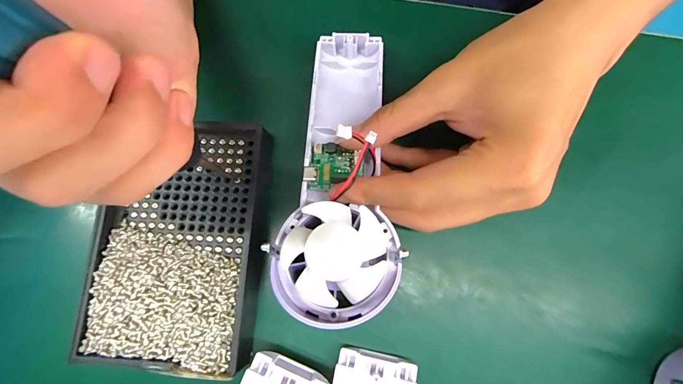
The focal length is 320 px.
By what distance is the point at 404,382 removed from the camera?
16.8cm

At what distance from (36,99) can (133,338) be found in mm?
144

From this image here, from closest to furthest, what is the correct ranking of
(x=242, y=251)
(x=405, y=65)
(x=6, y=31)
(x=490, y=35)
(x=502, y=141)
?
1. (x=6, y=31)
2. (x=502, y=141)
3. (x=490, y=35)
4. (x=242, y=251)
5. (x=405, y=65)

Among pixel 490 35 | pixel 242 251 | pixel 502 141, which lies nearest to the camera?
pixel 502 141

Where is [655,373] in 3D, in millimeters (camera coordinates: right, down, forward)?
(169, 98, 174)

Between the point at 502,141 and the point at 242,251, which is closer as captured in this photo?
the point at 502,141

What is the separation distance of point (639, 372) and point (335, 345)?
16.6 cm

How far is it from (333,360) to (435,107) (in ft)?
0.46

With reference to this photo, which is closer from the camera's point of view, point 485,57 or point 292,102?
point 485,57

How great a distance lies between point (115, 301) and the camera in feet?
0.57

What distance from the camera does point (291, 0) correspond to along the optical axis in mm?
233

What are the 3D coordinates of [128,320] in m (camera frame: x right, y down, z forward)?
(-0.113, 0.068, 0.171)

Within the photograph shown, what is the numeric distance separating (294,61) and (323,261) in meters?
0.15

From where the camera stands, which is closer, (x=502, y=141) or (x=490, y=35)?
(x=502, y=141)

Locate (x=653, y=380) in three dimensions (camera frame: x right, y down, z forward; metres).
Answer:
(0.167, 0.101, 0.173)

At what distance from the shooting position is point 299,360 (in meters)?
0.18

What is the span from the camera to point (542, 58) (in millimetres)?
139

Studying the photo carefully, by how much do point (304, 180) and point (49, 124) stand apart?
0.11 metres

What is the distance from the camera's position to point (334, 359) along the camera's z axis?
6.81 inches

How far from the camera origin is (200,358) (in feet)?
0.55

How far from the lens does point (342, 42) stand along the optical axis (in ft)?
0.70

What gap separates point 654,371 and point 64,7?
30.1 cm

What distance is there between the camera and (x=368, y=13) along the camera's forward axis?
0.23 m
